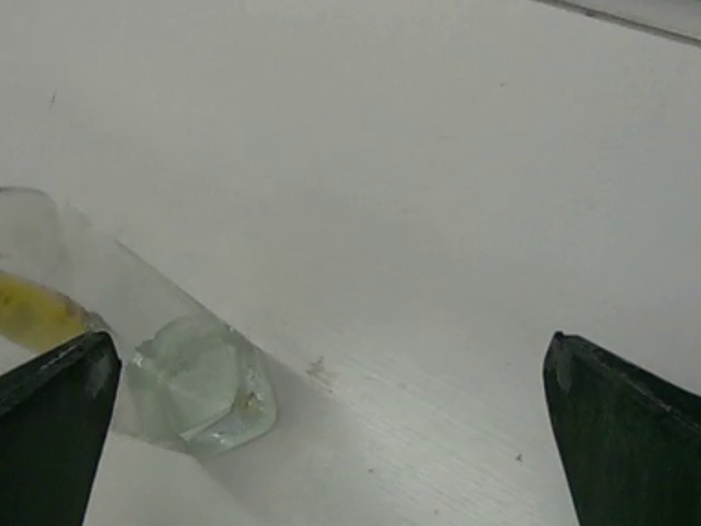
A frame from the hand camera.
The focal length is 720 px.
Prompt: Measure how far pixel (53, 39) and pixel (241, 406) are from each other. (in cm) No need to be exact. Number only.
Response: 34

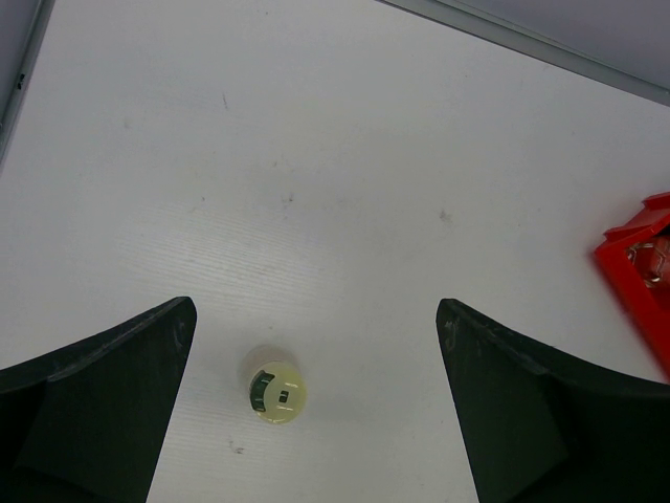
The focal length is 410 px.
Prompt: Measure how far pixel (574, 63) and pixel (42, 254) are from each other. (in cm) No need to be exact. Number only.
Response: 72

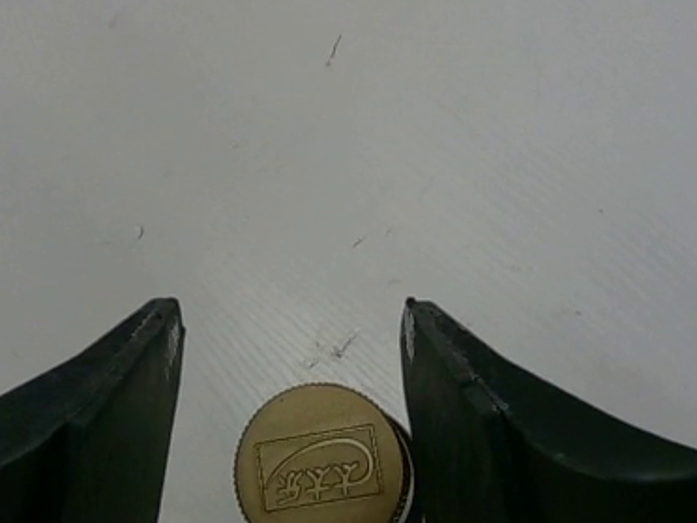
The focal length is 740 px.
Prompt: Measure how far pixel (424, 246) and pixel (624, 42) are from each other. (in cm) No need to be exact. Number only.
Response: 12

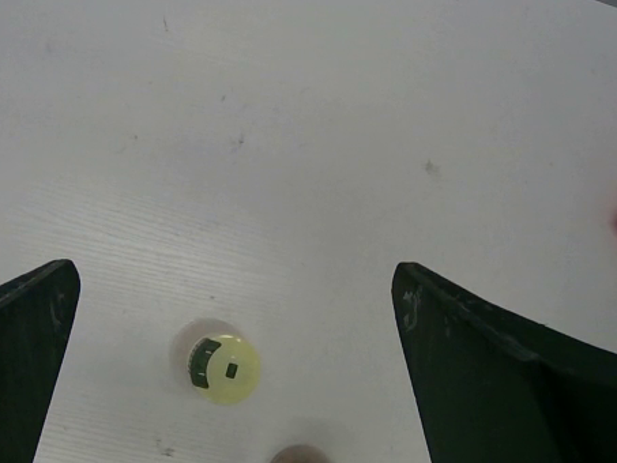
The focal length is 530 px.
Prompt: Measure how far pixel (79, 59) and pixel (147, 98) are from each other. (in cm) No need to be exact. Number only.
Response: 7

